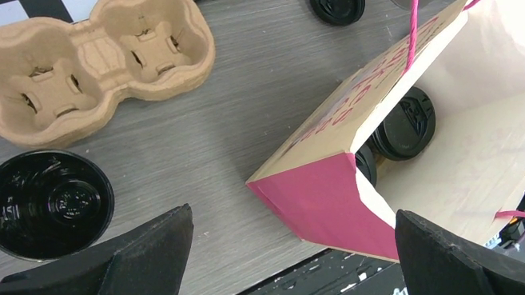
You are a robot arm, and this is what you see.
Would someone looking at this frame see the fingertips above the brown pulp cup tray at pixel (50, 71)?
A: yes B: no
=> B
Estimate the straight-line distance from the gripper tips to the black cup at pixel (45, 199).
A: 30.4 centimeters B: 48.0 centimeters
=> A
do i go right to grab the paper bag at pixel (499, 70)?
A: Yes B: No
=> A
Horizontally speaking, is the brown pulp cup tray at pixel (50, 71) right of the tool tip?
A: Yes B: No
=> B
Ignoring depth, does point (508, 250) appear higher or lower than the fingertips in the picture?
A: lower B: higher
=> A
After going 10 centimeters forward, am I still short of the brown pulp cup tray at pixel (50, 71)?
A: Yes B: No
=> A
